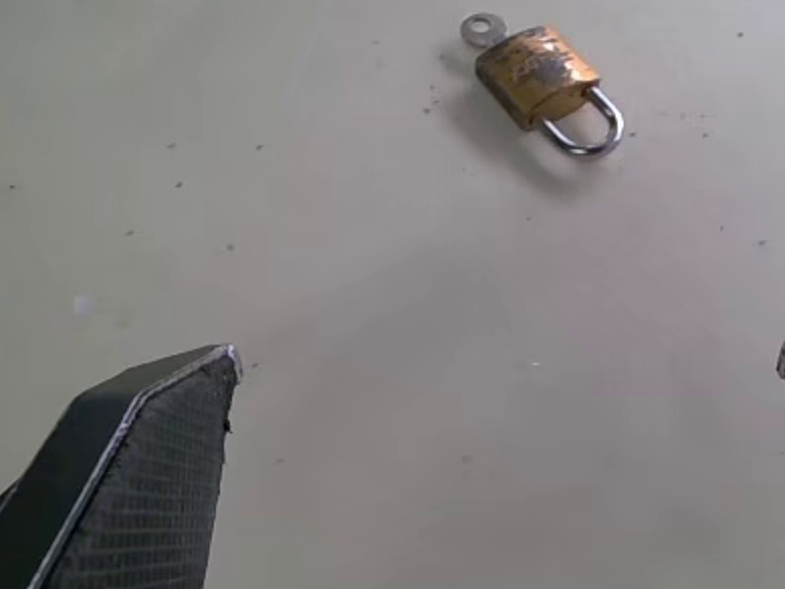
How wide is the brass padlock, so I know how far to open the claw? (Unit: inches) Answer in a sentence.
Width-wise, the brass padlock comes in at 0.9 in.
